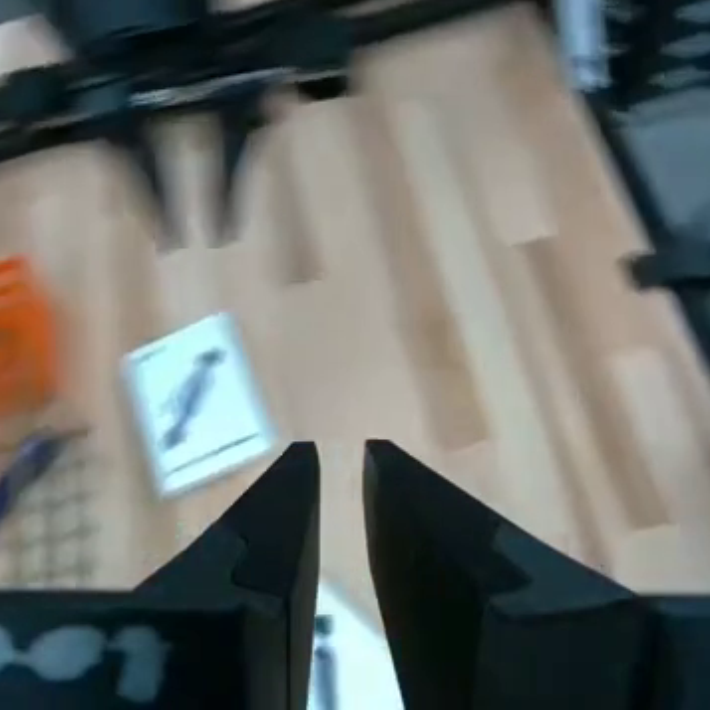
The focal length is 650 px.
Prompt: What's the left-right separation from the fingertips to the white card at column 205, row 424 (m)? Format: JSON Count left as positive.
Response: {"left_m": 0.069}

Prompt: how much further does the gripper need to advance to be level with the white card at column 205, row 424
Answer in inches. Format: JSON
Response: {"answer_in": 12.5}

